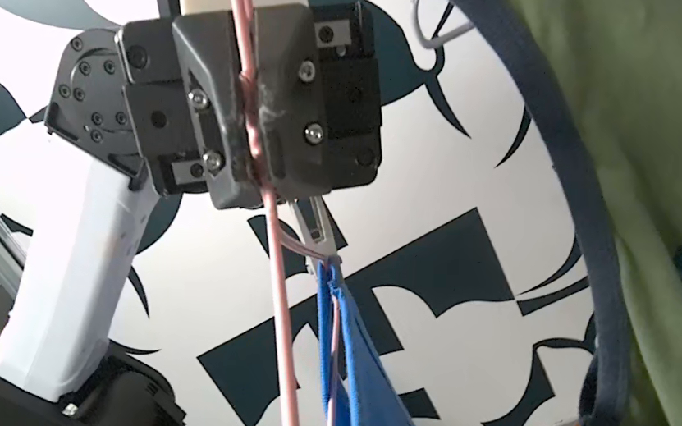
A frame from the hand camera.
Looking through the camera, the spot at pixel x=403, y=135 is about 66.9cm away.
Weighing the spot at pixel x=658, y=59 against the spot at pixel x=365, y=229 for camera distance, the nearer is the spot at pixel x=658, y=59.
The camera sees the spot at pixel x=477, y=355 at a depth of 74.5cm.
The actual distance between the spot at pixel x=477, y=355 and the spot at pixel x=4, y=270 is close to 61.8cm.
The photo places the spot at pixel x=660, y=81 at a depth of 26.4cm.
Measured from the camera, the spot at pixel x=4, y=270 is 71.2cm away.
